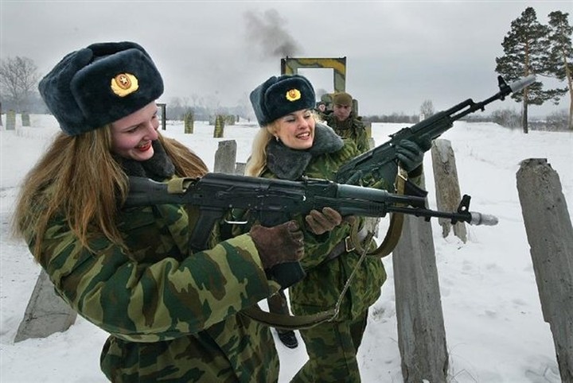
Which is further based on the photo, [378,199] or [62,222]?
[378,199]

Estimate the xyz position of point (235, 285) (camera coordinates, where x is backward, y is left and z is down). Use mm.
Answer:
(-1166, 149, 274)

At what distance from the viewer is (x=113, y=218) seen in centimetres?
132

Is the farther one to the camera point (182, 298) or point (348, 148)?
point (348, 148)

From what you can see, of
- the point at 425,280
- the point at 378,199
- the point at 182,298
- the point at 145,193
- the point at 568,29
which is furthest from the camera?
the point at 568,29

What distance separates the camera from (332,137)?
2469 mm

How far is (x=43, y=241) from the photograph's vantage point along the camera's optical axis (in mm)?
1199

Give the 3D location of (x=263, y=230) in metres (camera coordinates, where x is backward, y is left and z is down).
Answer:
(-1.30, 0.08, 0.13)

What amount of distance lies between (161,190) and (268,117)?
125 centimetres

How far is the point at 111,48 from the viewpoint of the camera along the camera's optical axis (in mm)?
1395

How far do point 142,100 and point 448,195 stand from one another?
18.0 ft

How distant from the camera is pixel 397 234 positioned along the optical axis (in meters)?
2.54

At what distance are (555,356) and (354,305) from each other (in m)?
1.47

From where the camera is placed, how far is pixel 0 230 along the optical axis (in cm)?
573

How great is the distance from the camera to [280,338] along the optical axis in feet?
11.6

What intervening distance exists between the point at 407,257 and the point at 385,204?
147 cm

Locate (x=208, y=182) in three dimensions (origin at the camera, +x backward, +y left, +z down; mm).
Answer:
(-1506, 291, -34)

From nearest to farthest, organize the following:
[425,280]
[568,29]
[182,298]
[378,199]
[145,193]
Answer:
1. [182,298]
2. [145,193]
3. [378,199]
4. [425,280]
5. [568,29]

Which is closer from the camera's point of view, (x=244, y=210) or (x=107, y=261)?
(x=107, y=261)

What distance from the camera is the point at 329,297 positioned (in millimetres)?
2227

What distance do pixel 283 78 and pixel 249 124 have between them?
38.6 meters

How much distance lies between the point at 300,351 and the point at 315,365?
1.23 metres

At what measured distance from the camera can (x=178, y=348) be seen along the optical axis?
1392 mm
